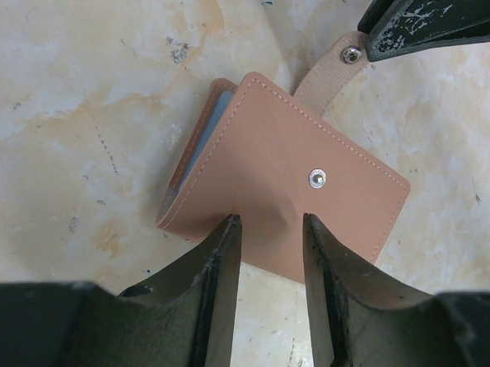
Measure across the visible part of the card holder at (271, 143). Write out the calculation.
Actual span ≈ 10.9 cm
Edge pixels: (189, 141), (389, 229)
Apparent span = sqrt((389 - 189)^2 + (229 - 141)^2) = 219 px
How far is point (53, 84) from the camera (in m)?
0.138
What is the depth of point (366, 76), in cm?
22.0
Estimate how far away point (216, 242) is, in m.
0.110
